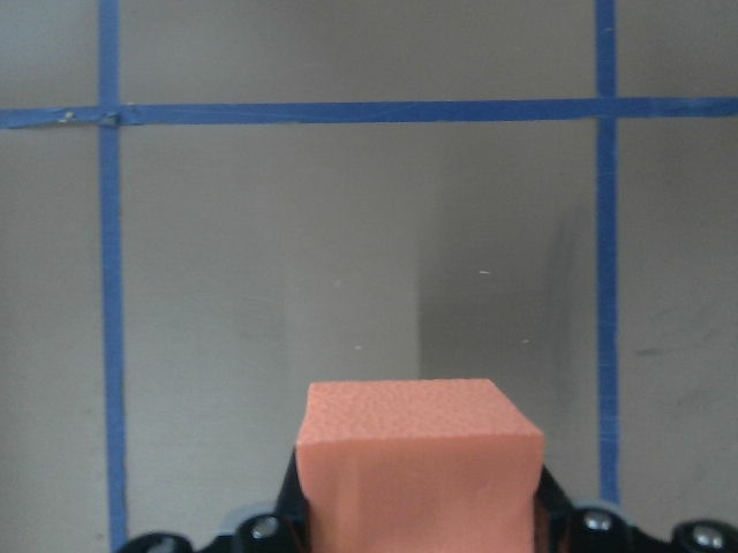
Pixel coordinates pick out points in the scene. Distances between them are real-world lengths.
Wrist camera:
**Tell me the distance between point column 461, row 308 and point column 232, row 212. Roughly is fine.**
About 12 centimeters, straight-line.

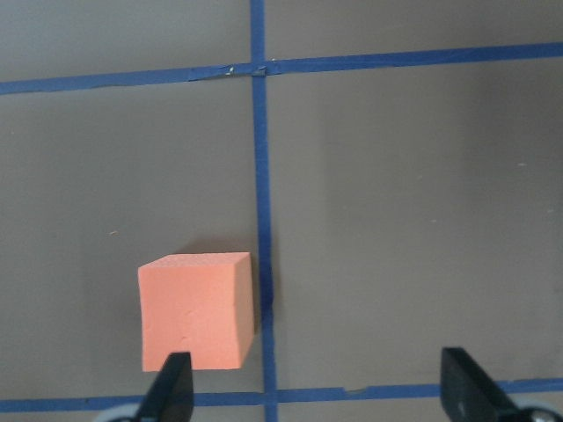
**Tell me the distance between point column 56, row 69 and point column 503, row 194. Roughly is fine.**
About 33 centimeters, straight-line.

